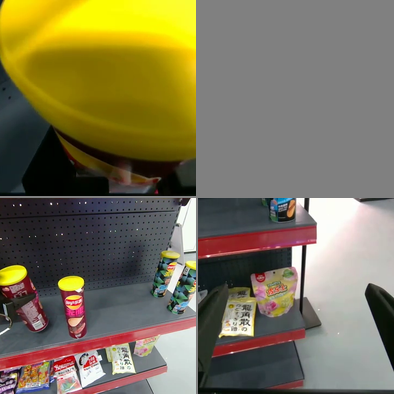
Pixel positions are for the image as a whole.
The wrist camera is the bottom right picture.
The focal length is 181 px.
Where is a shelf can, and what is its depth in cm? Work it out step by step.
Position in the image: (283, 209)
Endpoints: (269, 210), (295, 210)
Size in the image = 295 − 269 = 26 px
Real size ≈ 6.1 cm
Depth = focal length × real size ÷ size in the image = 181 × 6.1 ÷ 26 = 42.5 cm
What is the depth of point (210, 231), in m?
0.400
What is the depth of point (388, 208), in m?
3.012
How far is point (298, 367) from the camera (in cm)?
104.4
